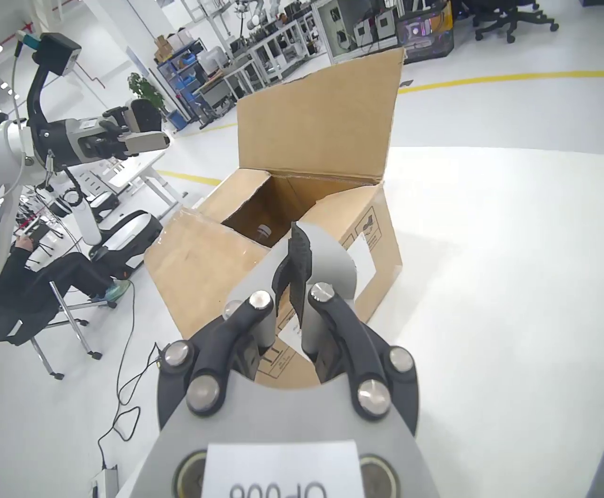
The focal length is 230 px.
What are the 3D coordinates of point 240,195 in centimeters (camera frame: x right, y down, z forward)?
(-8.4, -6.7, 35.2)

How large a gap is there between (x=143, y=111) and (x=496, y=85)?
2143mm

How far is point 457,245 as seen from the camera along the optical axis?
1.012ft

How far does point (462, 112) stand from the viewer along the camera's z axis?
1.42m

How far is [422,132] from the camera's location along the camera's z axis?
1483 mm

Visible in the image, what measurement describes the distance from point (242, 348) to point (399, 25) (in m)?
3.15

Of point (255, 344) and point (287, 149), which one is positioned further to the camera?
point (287, 149)

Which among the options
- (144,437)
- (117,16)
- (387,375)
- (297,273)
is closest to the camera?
(387,375)

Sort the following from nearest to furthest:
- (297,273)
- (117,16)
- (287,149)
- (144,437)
(297,273) → (287,149) → (144,437) → (117,16)

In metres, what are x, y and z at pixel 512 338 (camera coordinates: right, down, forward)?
(0.229, 0.105, 0.218)

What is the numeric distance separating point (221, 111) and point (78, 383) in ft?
16.54

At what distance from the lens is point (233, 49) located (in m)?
4.42

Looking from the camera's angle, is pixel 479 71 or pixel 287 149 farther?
pixel 479 71

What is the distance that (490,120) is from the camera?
1.26 metres

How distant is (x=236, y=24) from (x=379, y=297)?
606.6cm

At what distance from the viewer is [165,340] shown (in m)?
1.35

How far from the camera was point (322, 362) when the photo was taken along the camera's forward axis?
8.7cm

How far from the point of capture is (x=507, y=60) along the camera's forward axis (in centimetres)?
154.0

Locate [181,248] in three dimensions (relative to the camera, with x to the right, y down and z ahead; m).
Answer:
(-0.160, 0.014, 0.318)

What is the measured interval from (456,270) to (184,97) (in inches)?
236.83

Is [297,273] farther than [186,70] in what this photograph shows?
No

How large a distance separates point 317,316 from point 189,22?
22.602 feet

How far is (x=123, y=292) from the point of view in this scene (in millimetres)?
1947
